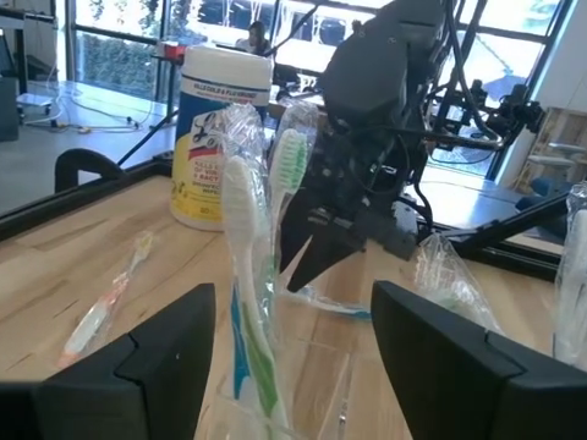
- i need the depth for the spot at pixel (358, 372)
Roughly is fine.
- 323 mm.
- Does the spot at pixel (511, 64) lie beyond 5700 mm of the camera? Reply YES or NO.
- NO.
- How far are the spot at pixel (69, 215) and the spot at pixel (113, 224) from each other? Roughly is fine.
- 55 mm.
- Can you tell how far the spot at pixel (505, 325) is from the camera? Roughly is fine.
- 440 mm.
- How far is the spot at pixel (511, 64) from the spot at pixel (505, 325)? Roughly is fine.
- 4564 mm.
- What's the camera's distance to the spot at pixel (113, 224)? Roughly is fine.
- 462 mm.
